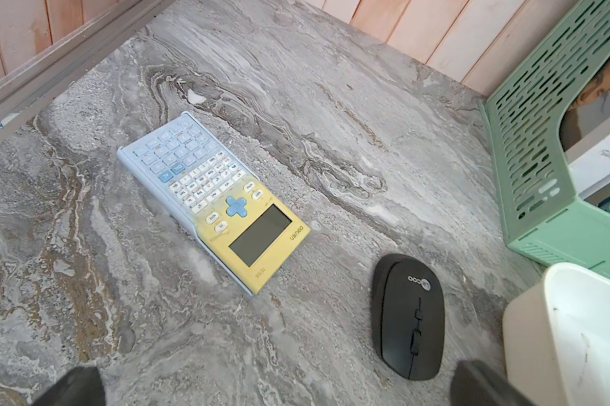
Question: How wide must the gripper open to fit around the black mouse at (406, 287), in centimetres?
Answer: Around 5.8 cm

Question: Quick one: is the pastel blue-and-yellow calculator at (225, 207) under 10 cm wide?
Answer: Yes

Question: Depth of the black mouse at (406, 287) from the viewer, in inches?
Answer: Around 11.9 in

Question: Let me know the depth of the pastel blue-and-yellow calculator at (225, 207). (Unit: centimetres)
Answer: Around 31.0 cm

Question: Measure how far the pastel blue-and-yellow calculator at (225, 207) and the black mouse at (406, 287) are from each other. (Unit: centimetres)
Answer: Around 15.9 cm

